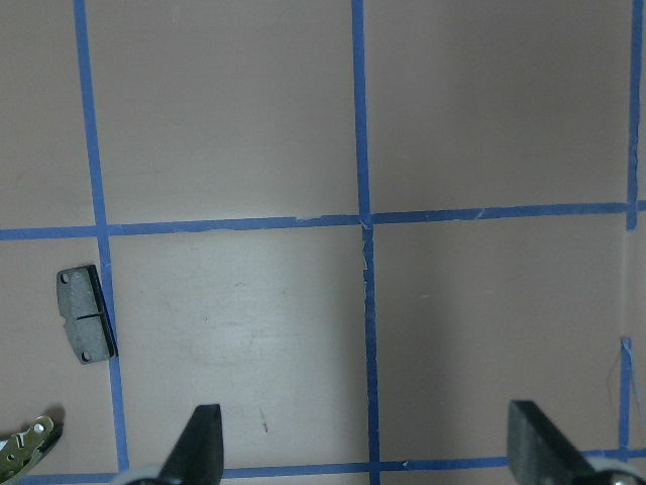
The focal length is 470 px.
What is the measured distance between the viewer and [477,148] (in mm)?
419

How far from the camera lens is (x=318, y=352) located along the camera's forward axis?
0.440 meters

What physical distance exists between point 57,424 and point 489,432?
412 mm

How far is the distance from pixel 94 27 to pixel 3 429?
15.12 inches

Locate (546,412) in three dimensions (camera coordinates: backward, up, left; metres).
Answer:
(-0.447, -0.161, -0.211)

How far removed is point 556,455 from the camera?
11.4cm

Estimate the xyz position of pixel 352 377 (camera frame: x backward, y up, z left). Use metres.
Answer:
(-0.442, -0.126, -0.026)

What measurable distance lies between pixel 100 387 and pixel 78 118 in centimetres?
24.8

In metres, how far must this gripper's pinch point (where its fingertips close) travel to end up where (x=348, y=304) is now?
0.274

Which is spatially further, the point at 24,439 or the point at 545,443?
the point at 24,439

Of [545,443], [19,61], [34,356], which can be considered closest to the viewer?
[545,443]

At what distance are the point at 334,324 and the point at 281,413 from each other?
10.1 centimetres

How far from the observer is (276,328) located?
437 mm

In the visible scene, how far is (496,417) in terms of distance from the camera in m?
0.447

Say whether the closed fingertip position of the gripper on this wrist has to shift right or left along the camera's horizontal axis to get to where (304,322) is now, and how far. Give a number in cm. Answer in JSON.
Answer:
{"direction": "left", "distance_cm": 3.2}

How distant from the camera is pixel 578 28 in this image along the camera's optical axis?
1.340ft

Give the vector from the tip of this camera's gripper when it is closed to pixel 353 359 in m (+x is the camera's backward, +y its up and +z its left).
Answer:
(-0.280, -0.051, -0.014)

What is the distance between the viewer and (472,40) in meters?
0.409

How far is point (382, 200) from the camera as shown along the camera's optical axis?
424mm

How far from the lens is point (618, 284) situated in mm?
433

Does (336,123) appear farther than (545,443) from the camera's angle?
Yes

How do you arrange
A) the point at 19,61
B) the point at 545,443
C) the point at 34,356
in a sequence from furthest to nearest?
the point at 34,356 → the point at 19,61 → the point at 545,443

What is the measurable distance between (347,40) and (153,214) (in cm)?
23.2

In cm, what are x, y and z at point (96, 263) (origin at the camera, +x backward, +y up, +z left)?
(-42.9, -1.7, 21.0)

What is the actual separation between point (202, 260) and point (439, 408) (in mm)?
264

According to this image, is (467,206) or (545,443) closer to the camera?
(545,443)

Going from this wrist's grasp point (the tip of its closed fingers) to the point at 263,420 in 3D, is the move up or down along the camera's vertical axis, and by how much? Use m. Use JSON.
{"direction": "down", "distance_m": 0.111}
